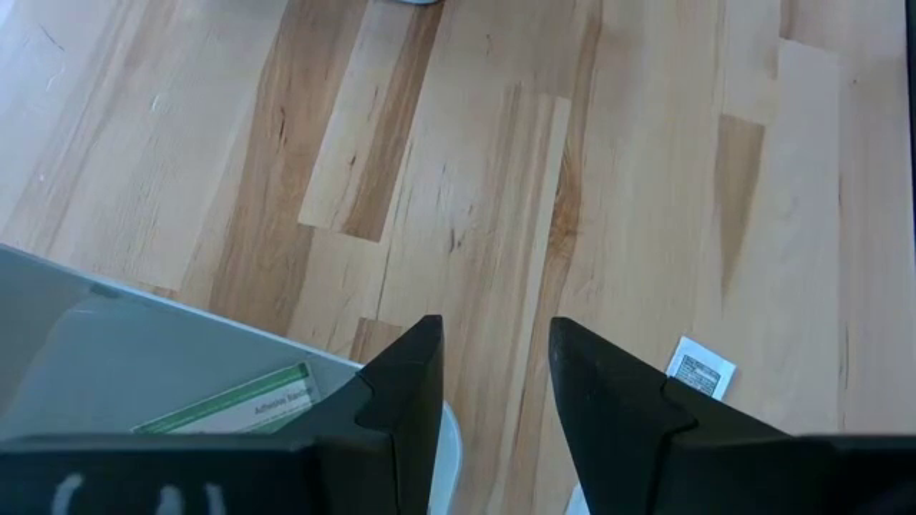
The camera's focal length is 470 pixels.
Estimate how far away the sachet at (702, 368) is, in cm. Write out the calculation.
Physical size: about 3.3 cm
Opposite edges: (675, 355), (730, 382)
Size in the image = sqrt((730 - 675)^2 + (382 - 355)^2) = 61 px
Distance = focal length * physical size / size in the image = 470 * 3.3 / 61 = 25.4 cm
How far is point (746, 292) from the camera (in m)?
0.26
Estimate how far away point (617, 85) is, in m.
0.28
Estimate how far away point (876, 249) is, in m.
0.28
